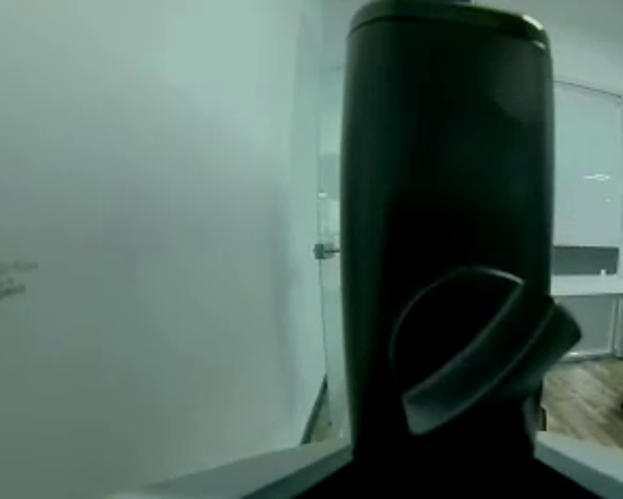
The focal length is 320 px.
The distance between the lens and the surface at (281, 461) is 0.08 m.
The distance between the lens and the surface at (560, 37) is 1.85 m.
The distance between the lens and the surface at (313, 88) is 1.79 m.
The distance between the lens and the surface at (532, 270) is 0.06 m.
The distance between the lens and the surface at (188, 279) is 0.81 m.
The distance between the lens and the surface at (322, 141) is 1.73 m.
